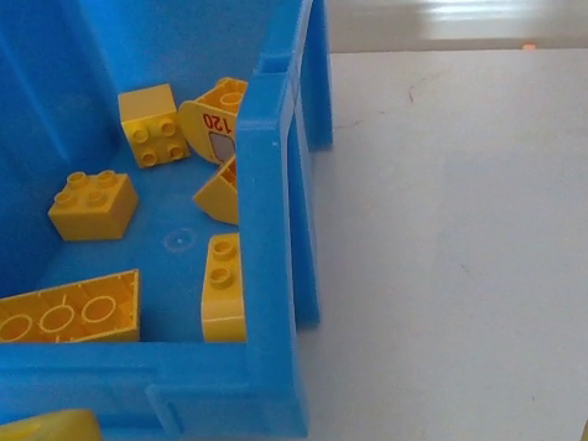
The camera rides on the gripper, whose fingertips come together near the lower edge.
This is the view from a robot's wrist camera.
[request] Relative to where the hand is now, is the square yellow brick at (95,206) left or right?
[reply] left
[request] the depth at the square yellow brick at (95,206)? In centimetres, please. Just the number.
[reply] 24.1
